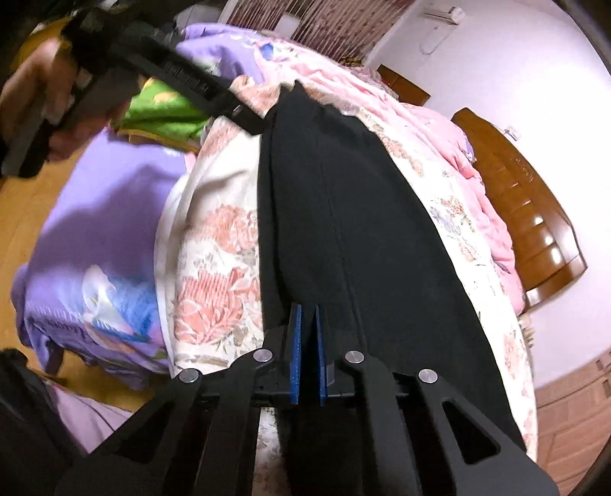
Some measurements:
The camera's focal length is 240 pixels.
**Question:** Measure how far the surface at (439, 258) and the surface at (253, 134) are from each other.
**Answer:** 21.5 cm

**Question:** Let me know the depth of the surface at (330, 127).
**Answer:** 26.9 cm

**Question:** Quick one: depth of the surface at (345, 155)?
**Answer:** 25.3 cm

**Question:** In this picture, how far from the camera is the surface at (273, 429)?
**Answer:** 9.2 cm

